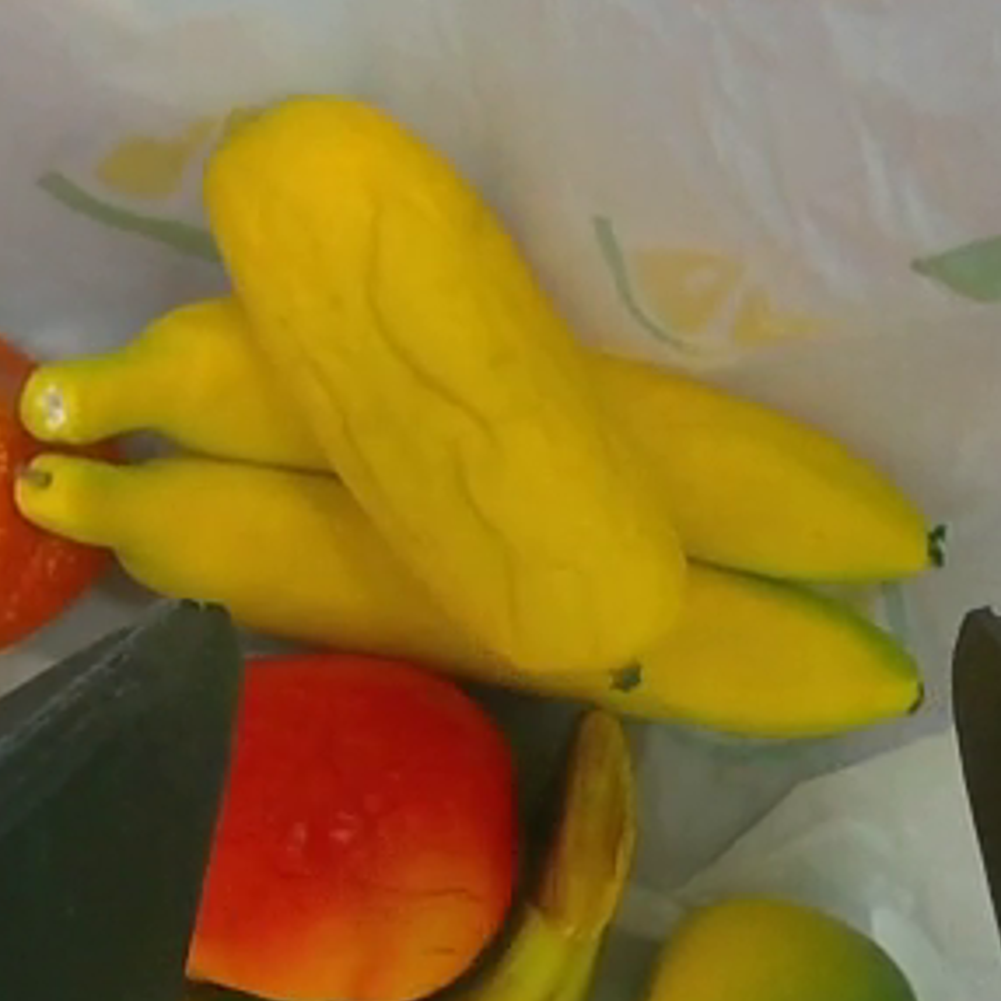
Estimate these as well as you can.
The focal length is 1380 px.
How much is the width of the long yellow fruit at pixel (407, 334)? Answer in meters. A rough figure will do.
0.04 meters

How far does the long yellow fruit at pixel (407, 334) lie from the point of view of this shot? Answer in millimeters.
211 millimeters

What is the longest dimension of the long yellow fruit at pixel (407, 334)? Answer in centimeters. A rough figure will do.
11 centimeters

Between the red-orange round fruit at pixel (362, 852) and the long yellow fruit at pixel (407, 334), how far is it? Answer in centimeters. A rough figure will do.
9 centimeters

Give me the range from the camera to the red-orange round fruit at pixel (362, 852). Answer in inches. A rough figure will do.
9 inches

